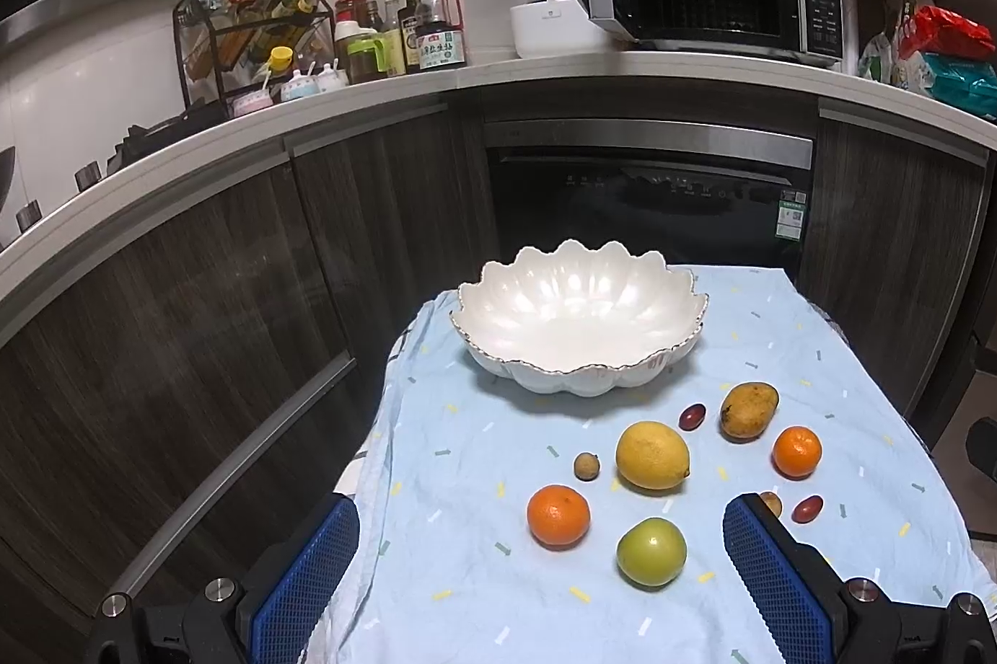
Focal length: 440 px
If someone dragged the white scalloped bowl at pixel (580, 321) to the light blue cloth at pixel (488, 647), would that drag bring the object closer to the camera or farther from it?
closer
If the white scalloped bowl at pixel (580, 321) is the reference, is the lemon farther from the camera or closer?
closer
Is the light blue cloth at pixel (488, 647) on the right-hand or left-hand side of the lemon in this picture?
left
